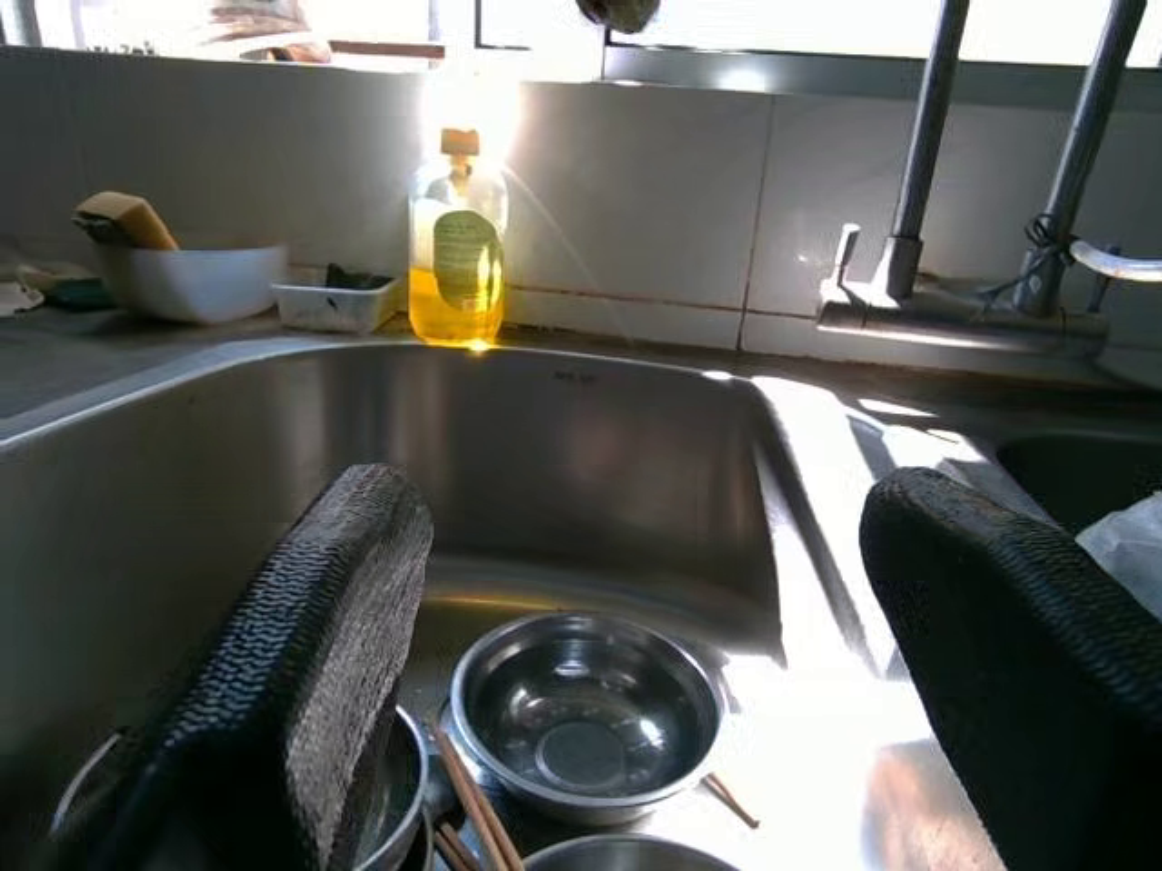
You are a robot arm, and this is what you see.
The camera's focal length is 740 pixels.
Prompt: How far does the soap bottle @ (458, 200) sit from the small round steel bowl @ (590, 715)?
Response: 0.358 m

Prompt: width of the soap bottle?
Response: 0.066 m

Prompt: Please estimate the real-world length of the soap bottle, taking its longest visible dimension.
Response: 0.153 m

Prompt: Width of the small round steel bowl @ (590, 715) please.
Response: 0.154 m

